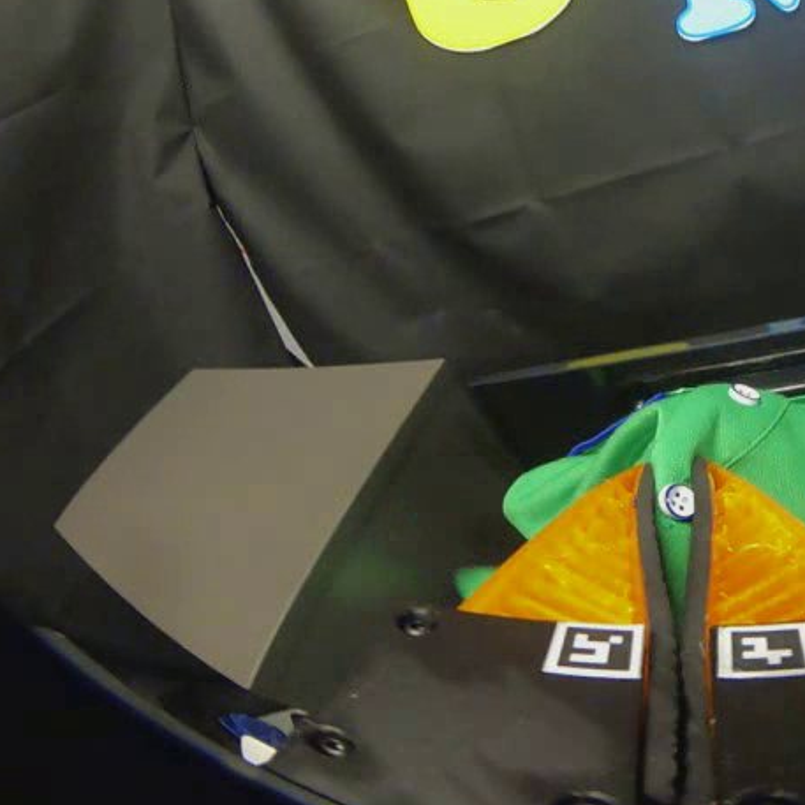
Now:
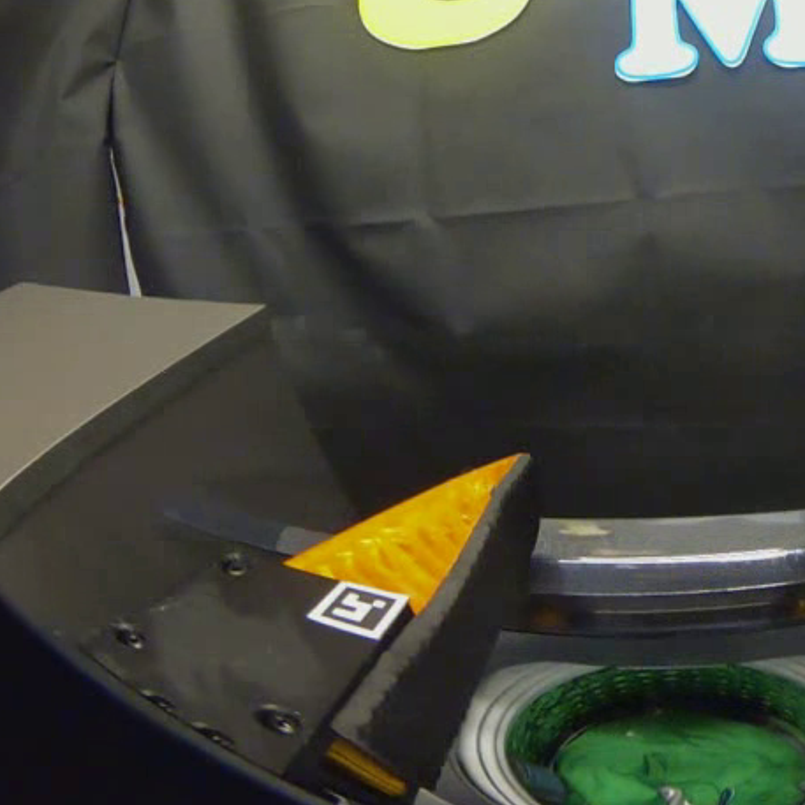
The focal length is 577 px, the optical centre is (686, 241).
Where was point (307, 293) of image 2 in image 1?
[440, 289]
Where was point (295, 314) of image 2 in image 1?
[432, 310]
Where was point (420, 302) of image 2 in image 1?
[551, 274]
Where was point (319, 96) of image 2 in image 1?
[403, 110]
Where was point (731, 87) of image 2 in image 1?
[793, 29]
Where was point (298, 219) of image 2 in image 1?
[418, 223]
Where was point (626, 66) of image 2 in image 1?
[687, 26]
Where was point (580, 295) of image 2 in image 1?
[696, 243]
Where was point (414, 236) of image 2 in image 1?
[532, 217]
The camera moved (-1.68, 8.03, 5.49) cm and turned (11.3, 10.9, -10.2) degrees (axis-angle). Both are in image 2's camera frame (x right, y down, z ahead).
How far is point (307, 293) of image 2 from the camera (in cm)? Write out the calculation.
Same point in image 1: (440, 289)
Lens distortion: too large to triangulate
Depth by eye ≈ 79.7 cm
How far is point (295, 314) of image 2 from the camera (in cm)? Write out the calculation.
Same point in image 1: (432, 310)
Lens distortion: too large to triangulate
Depth by eye ≈ 79.3 cm
